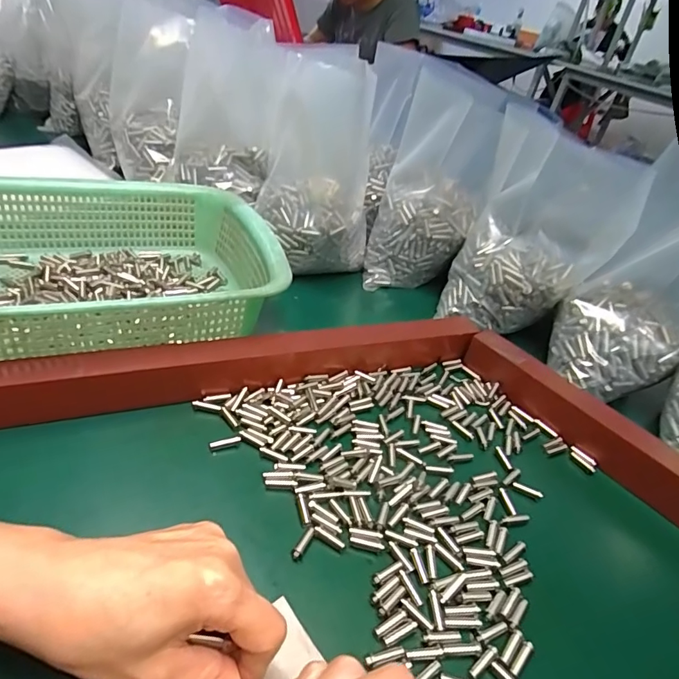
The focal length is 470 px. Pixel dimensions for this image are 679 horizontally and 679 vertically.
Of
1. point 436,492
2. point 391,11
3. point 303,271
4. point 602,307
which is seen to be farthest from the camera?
point 391,11

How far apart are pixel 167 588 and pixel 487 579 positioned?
0.189m

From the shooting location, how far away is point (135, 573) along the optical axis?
0.634 feet

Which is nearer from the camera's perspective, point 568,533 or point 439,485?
point 439,485

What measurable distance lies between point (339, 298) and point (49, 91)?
0.599m

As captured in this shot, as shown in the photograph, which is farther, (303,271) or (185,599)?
(303,271)

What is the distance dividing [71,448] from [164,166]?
0.416m

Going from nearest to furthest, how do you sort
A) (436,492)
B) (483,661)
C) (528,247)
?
(483,661)
(436,492)
(528,247)

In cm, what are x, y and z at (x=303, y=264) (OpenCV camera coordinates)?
(-3.9, -8.2, 52.2)

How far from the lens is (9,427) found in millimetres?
315

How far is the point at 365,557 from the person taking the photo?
28.7cm

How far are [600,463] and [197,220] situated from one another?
450 mm

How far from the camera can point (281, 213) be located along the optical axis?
0.502 metres

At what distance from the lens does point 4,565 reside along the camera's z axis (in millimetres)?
189

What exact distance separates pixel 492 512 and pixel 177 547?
211 mm

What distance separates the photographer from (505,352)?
42.6 cm

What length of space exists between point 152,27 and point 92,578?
24.86 inches

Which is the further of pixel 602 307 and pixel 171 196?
pixel 171 196

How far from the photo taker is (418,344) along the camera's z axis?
452 mm

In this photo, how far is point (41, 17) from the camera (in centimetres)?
69.6

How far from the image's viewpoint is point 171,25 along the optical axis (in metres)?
0.581

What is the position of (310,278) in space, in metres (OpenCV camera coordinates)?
(-0.032, -0.070, 0.539)

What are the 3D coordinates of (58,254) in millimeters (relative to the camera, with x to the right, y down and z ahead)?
(-273, -82, 460)
